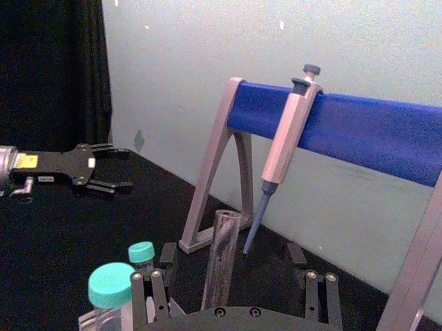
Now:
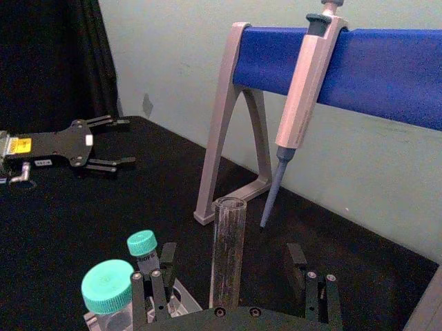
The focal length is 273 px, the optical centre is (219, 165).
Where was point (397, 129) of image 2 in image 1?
[363, 177]
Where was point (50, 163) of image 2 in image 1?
[52, 179]
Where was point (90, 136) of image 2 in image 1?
[93, 159]
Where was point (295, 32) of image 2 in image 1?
[281, 90]
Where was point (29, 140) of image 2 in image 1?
[35, 157]
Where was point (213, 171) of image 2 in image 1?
[202, 202]
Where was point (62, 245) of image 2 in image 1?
[46, 263]
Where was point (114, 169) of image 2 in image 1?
[112, 191]
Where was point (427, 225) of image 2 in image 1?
[389, 264]
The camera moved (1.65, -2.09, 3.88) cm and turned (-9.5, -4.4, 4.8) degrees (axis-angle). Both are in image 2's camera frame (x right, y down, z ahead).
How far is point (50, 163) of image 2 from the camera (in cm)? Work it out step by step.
In image 1: (52, 179)
Lens distortion: small
Corrected for the turn = (52, 179) rotated by (9.5, 4.4, -4.8) degrees = (79, 147)
Shift in x = 79 - 50 = 29 px
Pixels from centre = 79 - 219 = -140 px
Depth = (focal length * move right - pixels from centre * move ahead) / shift = (273 * 1.65 - (-140) * 3.88) / 29 = (450.45 - (-543.2)) / 29 = 993.65 / 29 = 34.3 cm
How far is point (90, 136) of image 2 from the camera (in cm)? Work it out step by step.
In image 1: (93, 159)
Lens distortion: small
Corrected for the turn = (93, 159) rotated by (9.5, 4.4, -4.8) degrees = (114, 124)
Shift in x = 114 - 90 = 24 px
Pixels from centre = 114 - 219 = -105 px
Depth = (focal length * move right - pixels from centre * move ahead) / shift = (273 * 1.65 - (-105) * 3.88) / 24 = (450.45 - (-407.4)) / 24 = 857.85 / 24 = 35.7 cm
